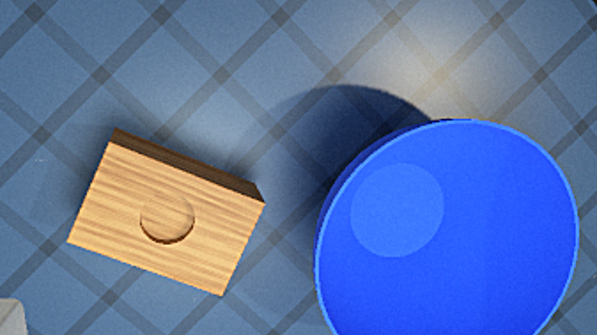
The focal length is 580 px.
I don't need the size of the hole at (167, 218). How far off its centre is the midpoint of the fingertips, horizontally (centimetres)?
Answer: 8.1 centimetres
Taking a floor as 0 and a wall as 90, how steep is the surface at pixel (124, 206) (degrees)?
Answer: 0°
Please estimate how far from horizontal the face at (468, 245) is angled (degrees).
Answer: 52°
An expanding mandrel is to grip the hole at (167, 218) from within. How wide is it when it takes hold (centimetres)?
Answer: 3.6 centimetres
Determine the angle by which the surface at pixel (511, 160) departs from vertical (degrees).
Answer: 24°
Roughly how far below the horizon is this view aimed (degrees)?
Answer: 70°
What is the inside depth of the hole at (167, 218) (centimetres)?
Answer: 0.8 centimetres
